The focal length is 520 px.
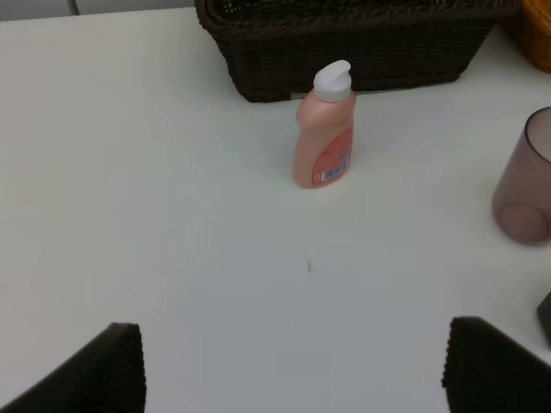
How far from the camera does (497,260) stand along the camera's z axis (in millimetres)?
442

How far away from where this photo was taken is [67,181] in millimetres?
492

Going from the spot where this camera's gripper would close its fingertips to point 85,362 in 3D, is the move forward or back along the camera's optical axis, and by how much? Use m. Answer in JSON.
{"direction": "back", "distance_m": 0.025}

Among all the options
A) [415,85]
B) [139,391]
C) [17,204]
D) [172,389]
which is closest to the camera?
[139,391]

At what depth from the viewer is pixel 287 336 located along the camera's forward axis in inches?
15.64

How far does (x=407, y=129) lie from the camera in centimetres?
54.2

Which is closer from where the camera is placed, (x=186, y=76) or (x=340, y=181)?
(x=340, y=181)

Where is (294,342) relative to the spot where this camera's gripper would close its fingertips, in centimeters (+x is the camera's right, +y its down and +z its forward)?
(0.8, 7.0, 27.1)

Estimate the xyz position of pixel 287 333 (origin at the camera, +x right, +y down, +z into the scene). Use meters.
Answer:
(0.006, 0.095, 0.399)

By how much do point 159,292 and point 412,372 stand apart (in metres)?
0.203

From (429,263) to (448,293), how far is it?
30 millimetres

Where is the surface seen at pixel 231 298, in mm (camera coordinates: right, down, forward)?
(-39, 71, 417)

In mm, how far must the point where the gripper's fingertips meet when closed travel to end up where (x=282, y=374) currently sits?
271

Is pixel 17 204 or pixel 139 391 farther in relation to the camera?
pixel 17 204

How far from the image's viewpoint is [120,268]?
0.433 meters

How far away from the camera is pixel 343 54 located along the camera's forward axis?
501 millimetres

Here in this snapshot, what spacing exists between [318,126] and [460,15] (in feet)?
0.572

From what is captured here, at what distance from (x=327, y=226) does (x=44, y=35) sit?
1.432ft

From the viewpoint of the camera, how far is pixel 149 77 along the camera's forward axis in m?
0.593

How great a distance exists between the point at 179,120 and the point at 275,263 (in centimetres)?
20.5

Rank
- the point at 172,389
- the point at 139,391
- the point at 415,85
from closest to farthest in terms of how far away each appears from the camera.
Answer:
1. the point at 139,391
2. the point at 172,389
3. the point at 415,85

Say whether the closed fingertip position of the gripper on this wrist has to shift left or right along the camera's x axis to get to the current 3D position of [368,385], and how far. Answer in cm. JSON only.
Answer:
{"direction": "right", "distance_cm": 6.0}

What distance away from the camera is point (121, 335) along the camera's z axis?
0.367ft

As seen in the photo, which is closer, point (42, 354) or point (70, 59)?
point (42, 354)

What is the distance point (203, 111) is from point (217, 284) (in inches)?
8.44

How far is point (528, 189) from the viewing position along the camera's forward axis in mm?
399

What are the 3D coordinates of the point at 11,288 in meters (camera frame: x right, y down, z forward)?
(-0.214, 0.063, 0.420)
